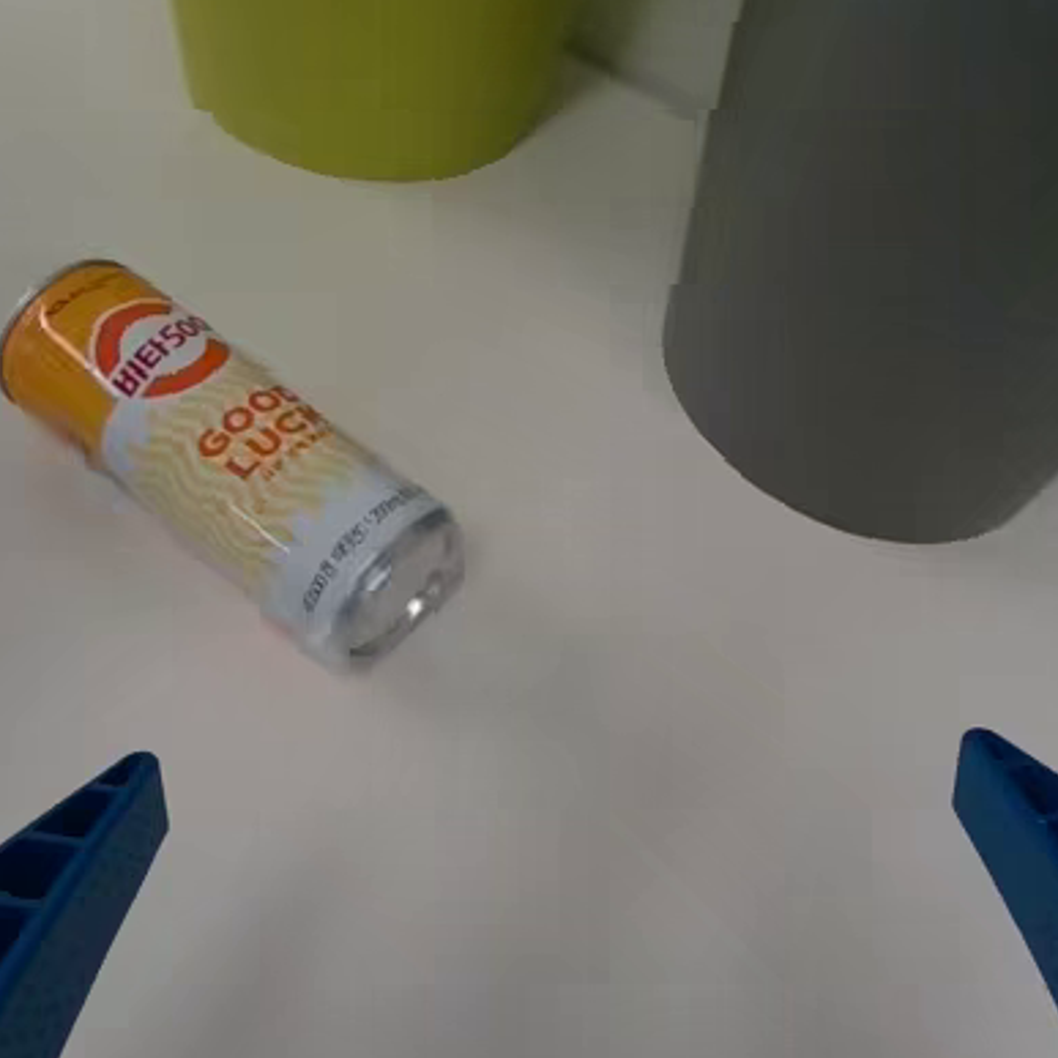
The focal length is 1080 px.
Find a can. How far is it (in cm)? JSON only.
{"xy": [326, 542], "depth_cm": 26.4}
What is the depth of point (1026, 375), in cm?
29.6
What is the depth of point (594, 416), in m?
0.378
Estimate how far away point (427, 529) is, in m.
0.278
